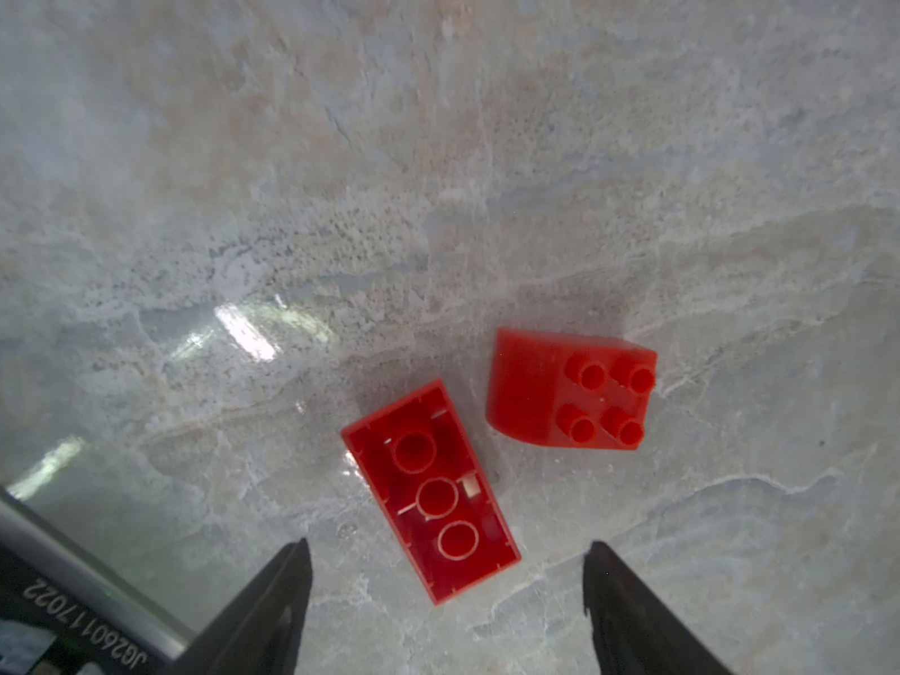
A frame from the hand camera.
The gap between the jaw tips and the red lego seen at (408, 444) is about 3.2 cm.
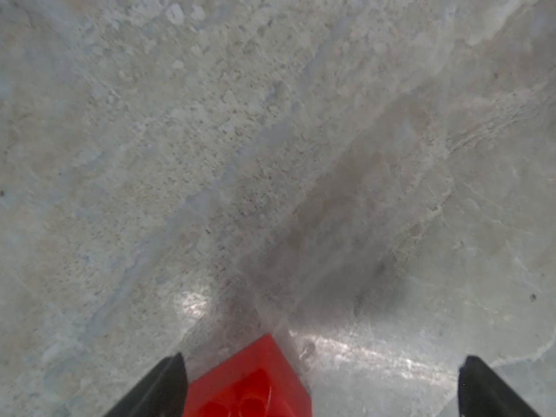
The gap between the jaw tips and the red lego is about 3.1 cm.
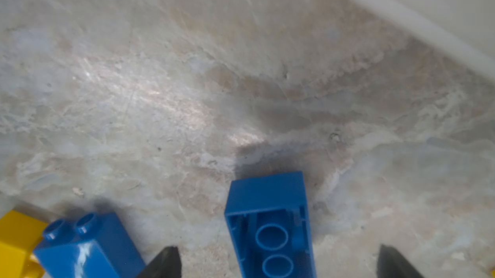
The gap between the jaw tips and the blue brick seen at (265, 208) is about 1.8 cm.
